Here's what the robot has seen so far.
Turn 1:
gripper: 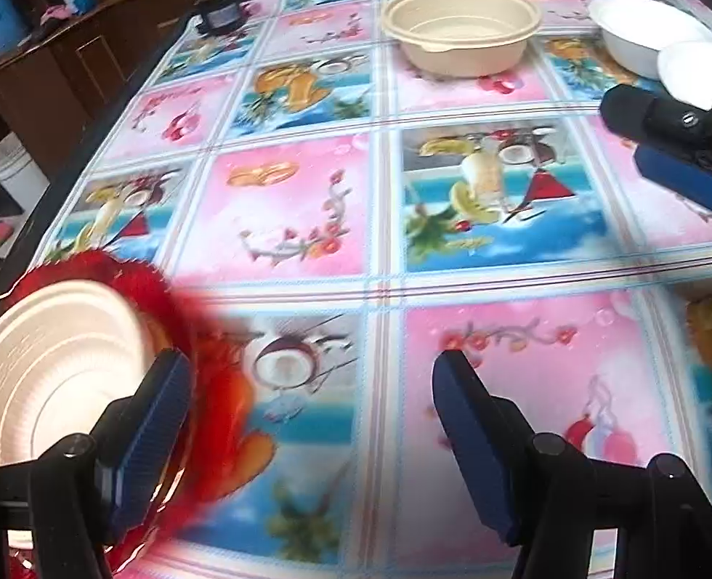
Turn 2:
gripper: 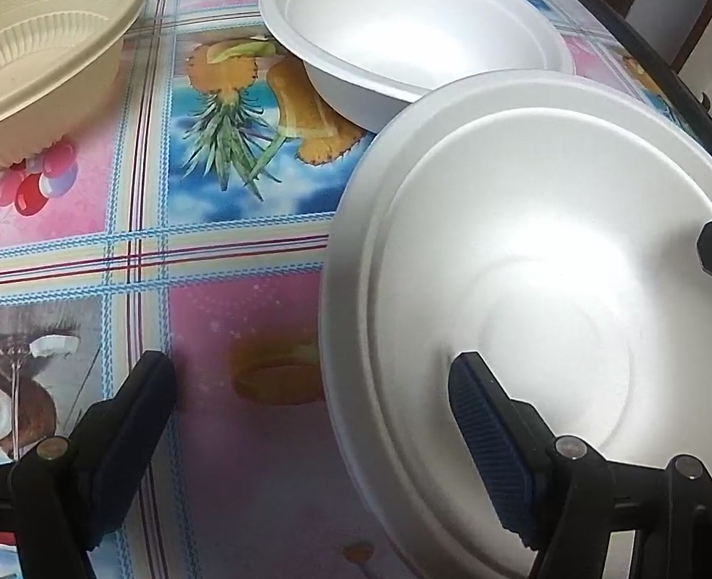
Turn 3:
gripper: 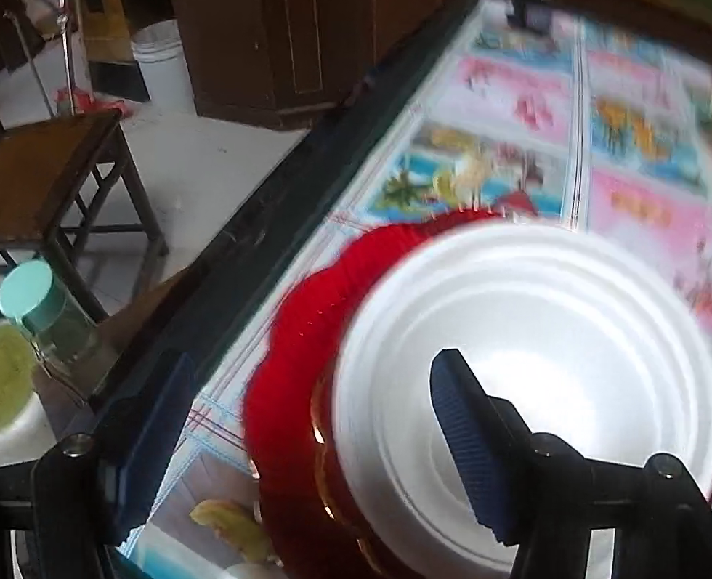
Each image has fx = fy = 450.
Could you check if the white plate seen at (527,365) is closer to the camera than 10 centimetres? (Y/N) N
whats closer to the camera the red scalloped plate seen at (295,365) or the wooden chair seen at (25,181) The red scalloped plate
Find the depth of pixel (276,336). 16.9 centimetres
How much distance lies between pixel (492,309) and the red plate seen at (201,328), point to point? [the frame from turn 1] 15.5 centimetres
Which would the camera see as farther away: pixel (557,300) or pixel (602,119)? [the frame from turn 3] Pixel (602,119)
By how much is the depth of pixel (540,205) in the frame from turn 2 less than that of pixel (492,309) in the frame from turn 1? 7.6 centimetres
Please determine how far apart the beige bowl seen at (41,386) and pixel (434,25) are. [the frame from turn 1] 44.2 centimetres
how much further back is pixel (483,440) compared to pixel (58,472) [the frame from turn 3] 2.4 centimetres
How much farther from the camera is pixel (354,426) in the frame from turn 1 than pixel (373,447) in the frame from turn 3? 5.9 centimetres
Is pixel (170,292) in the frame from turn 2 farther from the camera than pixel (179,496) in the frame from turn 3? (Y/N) N
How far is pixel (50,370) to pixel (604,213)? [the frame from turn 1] 33.9 centimetres
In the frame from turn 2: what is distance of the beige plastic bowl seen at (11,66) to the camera 16.1 centimetres
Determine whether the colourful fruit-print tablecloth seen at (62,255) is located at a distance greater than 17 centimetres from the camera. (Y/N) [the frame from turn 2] N
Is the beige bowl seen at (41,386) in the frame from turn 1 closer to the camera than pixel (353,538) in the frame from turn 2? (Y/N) N
